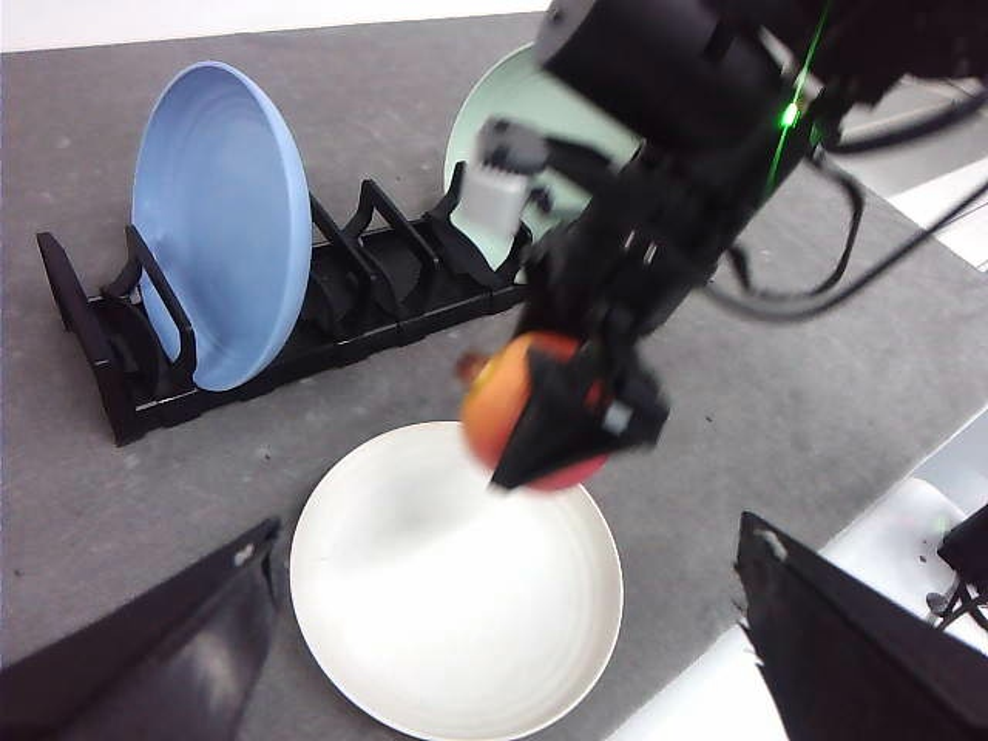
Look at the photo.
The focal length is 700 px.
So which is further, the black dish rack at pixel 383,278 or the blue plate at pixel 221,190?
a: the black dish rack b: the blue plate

a: the black dish rack

